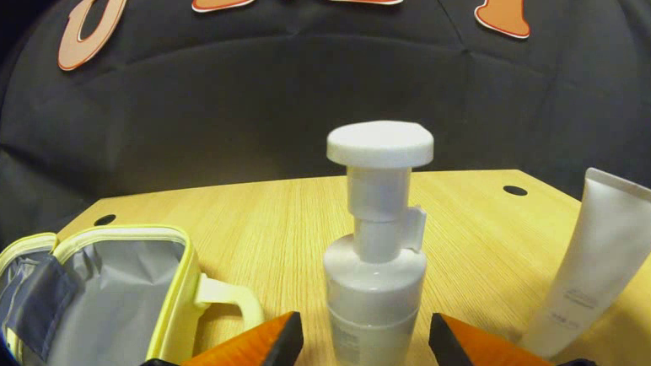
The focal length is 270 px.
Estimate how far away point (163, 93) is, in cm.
34.5
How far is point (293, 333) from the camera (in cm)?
12.5
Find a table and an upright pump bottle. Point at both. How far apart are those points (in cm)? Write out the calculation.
Table: at (485, 239), depth: about 32.3 cm
Upright pump bottle: at (375, 273), depth: about 10.1 cm
Gap across the image: about 15.2 cm
Depth gap = 32.3 - 10.1 = 22.2 cm
Total distance = sqrt(gap across the image^2 + depth gap^2) = sqrt(15.2^2 + 22.2^2) = 26.9 cm
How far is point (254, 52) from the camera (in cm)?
35.3
